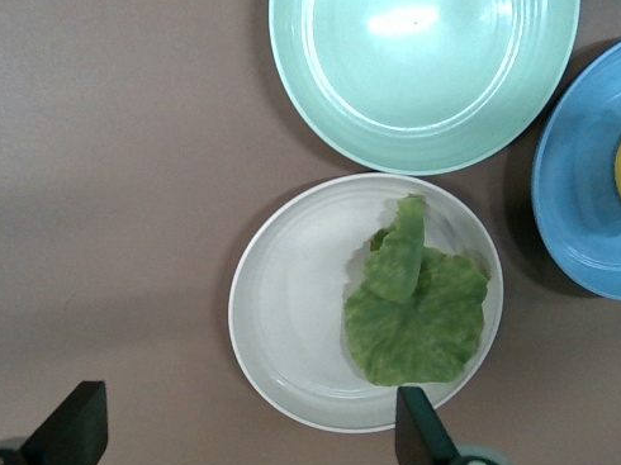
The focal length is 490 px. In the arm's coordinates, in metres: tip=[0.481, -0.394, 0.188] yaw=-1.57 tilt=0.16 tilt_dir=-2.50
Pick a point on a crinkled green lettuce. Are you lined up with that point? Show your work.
Crinkled green lettuce: at (415, 318)
Where the gripper would land: (242, 260)
Gap right in the picture ≈ 0.126 m
Gap up in the picture ≈ -0.054 m
Picture right, in the arm's axes = (cos(yaw), sin(yaw)) = (cos(-1.57), sin(-1.57)) = (0.001, -1.000)
Picture up, in the arm's axes = (-sin(yaw), cos(yaw)) = (1.000, 0.001)
Move = gap right × picture right + gap up × picture up = 0.126 × (0.001, -1.000) + (-0.054) × (1.000, 0.001) = (-0.054, -0.126) m
Goal = tip + move = (0.481, -0.394) + (-0.054, -0.126) = (0.427, -0.520) m
Length of the move = √((-0.054)² + (-0.126)²) = 0.137 m
Lined up (within 0.02 m)? 0.137 ≥ 0.02, so no
